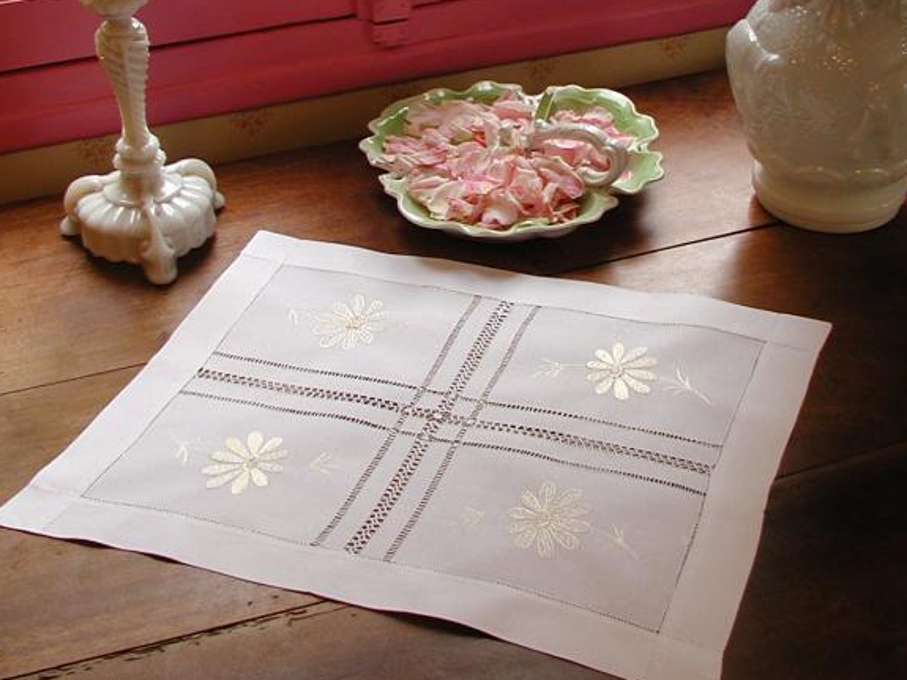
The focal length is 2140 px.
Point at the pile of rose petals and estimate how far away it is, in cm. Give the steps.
Pixel: (494, 160)
Endpoints: (380, 156), (608, 166)
Span in pixels = √((608 - 380)² + (166 - 156)²) = 228 px
True span ≈ 17.1 cm
Distance = focal length × true span / span in pixels = 2140 × 17.1 / 228 = 160.5 cm
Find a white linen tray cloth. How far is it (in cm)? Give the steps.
Pixel: (453, 453)
Endpoints: (87, 428), (768, 478)
Span in pixels = √((768 - 87)² + (478 - 428)²) = 683 px
True span ≈ 43.5 cm
Distance = focal length × true span / span in pixels = 2140 × 43.5 / 683 = 136.3 cm
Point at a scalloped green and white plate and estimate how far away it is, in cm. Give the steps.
Pixel: (541, 111)
Endpoints: (368, 158), (658, 152)
Span in pixels = √((658 - 368)² + (158 - 152)²) = 290 px
True span ≈ 22.7 cm
Distance = focal length × true span / span in pixels = 2140 × 22.7 / 290 = 167.5 cm
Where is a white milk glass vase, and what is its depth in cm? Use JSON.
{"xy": [839, 79], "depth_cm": 149.5}
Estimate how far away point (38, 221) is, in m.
1.614
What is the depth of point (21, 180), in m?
1.645
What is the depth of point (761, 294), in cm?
150.6
